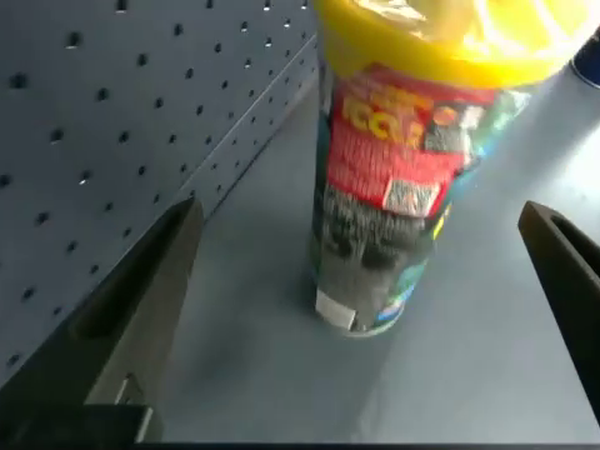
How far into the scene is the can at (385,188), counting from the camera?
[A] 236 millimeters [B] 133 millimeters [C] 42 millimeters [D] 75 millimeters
[B]

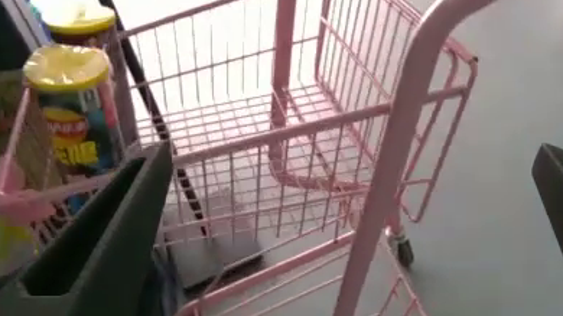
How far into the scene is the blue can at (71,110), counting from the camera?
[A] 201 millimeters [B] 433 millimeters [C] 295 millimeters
[B]

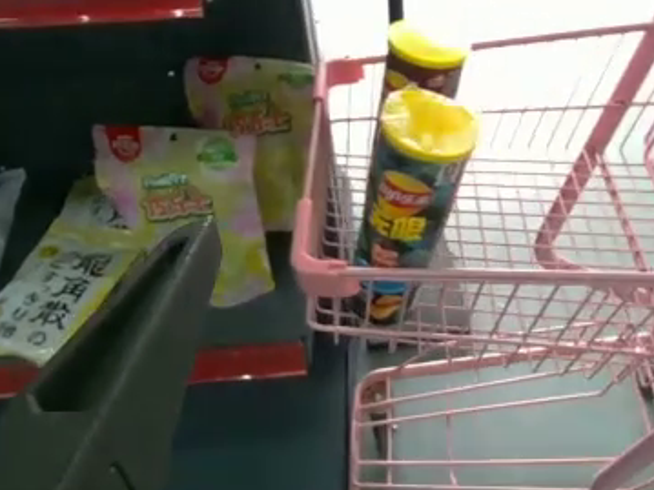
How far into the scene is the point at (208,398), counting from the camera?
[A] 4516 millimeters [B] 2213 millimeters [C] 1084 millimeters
[C]

